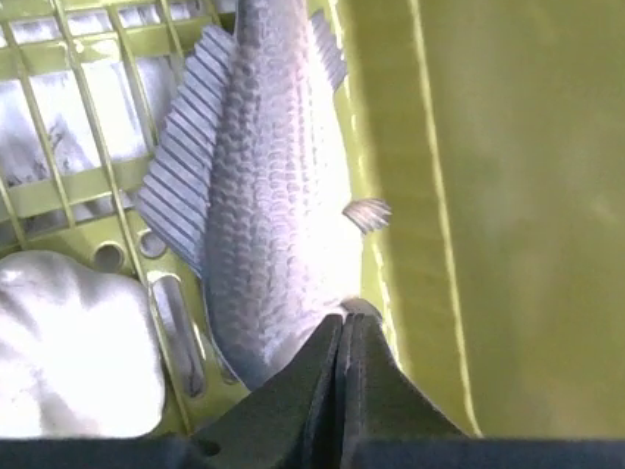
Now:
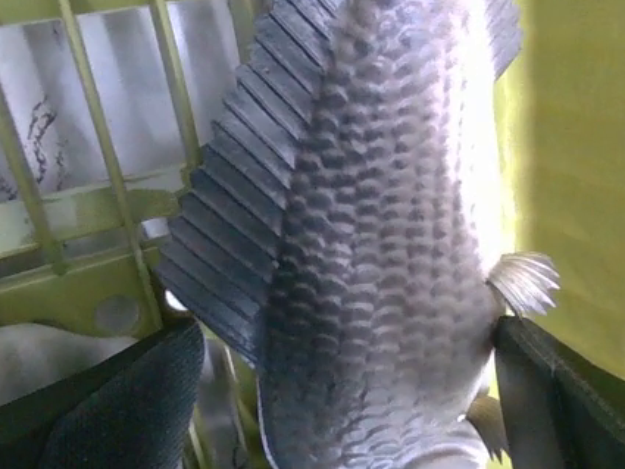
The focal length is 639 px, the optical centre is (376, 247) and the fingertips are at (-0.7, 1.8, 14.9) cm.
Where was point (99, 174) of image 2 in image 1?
[96, 163]
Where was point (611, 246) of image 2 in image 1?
[423, 192]
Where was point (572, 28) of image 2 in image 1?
[379, 60]
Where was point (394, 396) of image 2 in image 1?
[289, 283]
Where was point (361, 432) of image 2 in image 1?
[270, 309]
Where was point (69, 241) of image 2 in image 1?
[79, 204]
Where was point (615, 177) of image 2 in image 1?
[416, 146]
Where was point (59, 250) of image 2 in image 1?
[73, 209]
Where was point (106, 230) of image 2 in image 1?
[102, 196]
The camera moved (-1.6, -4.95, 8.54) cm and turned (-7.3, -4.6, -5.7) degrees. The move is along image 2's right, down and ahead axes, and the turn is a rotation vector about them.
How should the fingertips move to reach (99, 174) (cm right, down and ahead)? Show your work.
Match in image 1: (96, 163)
Lens distortion: small
With the camera's turn undone = (96, 163) rotated by (7.3, 4.6, 5.7) degrees = (162, 57)
Parallax in y = 57 - 174 = -117 px
Pixels from centre = 57 - 247 = -190 px
Depth = (focal length * move down - pixels from centre * move ahead) / parallax = (639 * (-4.95) - (-190) * 8.54) / (-117) = (-3163.05 - (-1622.6)) / (-117) = -1540.45 / (-117) = 13.2 cm
Right of the camera = (x - centre x) * depth / focal length = (99 - 376) * 13.2 / 639 = -5.7 cm
Down from the camera = (y - centre y) * depth / focal length = (174 - 247) * 13.2 / 639 = -1.5 cm
From the fingertips = (right, down, depth) - fingertips = (-5.7, -1.5, 13.2) - (-0.7, 1.8, 14.9) = (-5.0, -3.3, -1.7) cm
Would the fingertips close on that exact spot? no
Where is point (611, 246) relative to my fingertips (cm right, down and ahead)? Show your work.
Match in image 1: (423, 192)
Lens distortion: small
With the camera's turn undone = (423, 192) rotated by (7.3, 4.6, 5.7) degrees = (486, 116)
Parallax in y = 116 - 246 = -130 px
Pixels from centre = 116 - 247 = -131 px
Depth = (focal length * move down - pixels from centre * move ahead) / parallax = (639 * (-4.95) - (-131) * 8.54) / (-130) = (-3163.05 - (-1118.74)) / (-130) = -2044.31 / (-130) = 15.7 cm
Right of the camera = (x - centre x) * depth / focal length = (611 - 376) * 15.7 / 639 = 5.8 cm
Down from the camera = (y - centre y) * depth / focal length = (246 - 247) * 15.7 / 639 = 0.0 cm
From the fingertips = (right, down, depth) - fingertips = (5.8, 0.0, 15.7) - (-0.7, 1.8, 14.9) = (6.5, -1.8, 0.8) cm
Would the fingertips close on that exact spot? no
